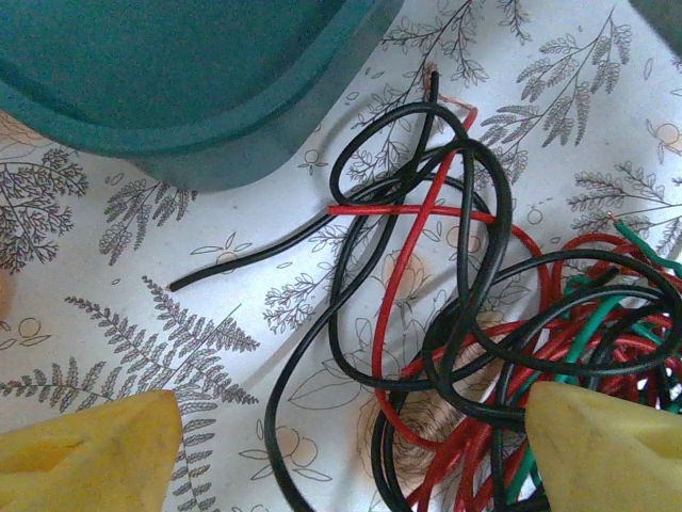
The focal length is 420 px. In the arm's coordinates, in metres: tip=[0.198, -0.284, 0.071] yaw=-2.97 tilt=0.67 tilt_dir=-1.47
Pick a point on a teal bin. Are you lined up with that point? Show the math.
Teal bin: pixel (207, 91)
Spot straight below the gripper: (344, 387)
Offset right in the image ≈ -0.052 m
Offset up in the image ≈ 0.112 m
Image right, in the arm's axes = (cos(yaw), sin(yaw)) = (cos(-2.97), sin(-2.97)) = (-0.985, -0.171)
Image up, in the arm's axes = (-sin(yaw), cos(yaw)) = (0.171, -0.985)
Move = offset right * image right + offset up * image up = -0.052 * (-0.985, -0.171) + 0.112 * (0.171, -0.985) = (0.070, -0.101) m
New position = tip + move = (0.198, -0.284) + (0.070, -0.101) = (0.268, -0.385) m
Distance to move = sqrt(0.070^2 + (-0.101)^2) = 0.123 m
Lined up (within 0.02 m)? 0.123 >= 0.02, so no
